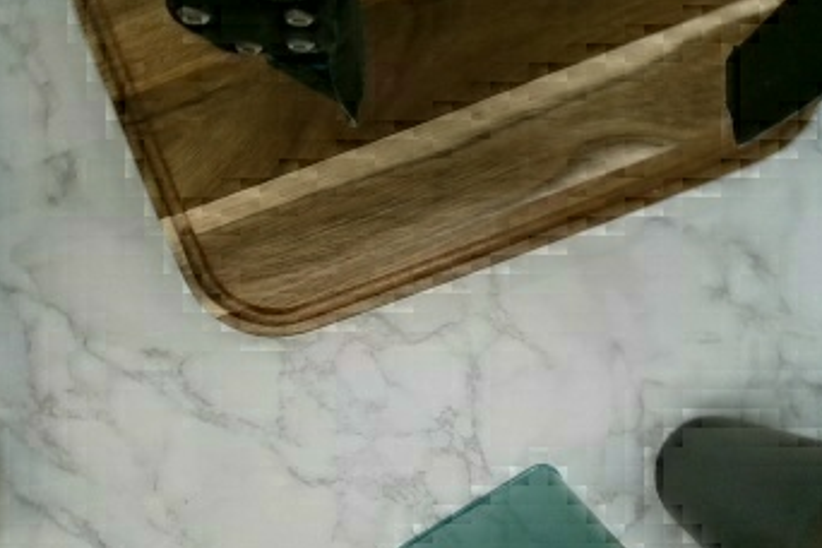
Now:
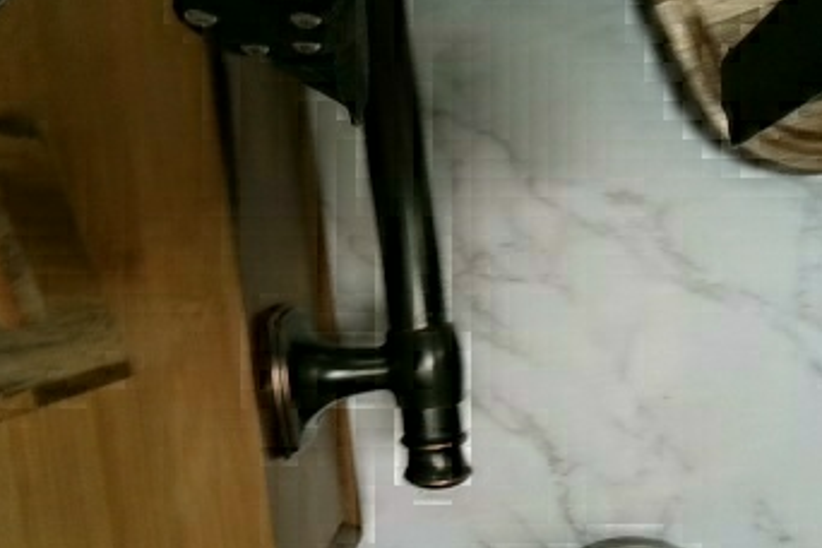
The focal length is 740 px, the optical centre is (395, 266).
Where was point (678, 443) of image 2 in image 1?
[198, 536]
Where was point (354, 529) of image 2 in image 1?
out of view
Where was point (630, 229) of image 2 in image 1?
[159, 376]
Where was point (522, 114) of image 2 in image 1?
[78, 291]
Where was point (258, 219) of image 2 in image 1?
out of view
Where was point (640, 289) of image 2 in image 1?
[168, 421]
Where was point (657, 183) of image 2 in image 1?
[177, 342]
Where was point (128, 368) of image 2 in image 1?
out of view
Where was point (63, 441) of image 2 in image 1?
out of view
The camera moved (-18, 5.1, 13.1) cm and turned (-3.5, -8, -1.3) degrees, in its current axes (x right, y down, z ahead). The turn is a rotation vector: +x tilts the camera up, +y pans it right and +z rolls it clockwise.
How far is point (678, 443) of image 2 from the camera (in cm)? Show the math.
Match in image 1: (198, 536)
Lens distortion: small
Corrected for the turn = (198, 536) rotated by (3.5, 8, 1.3) degrees = (303, 476)
Disparity in x = 303 − 678 = -375 px
Pixels from centre = 303 − 395 = -92 px
Depth = (focal length × move right − pixels from centre × move ahead) ÷ disparity = (740 × (-18) − (-92) × 13.1) ÷ (-375) = (-13320 − (-1205.2)) ÷ (-375) = -12114.8 ÷ (-375) = 32.3 cm
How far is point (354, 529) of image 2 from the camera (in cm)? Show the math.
Match in image 1: out of view, so can't triangulate
Depth ≈ 33.3 cm
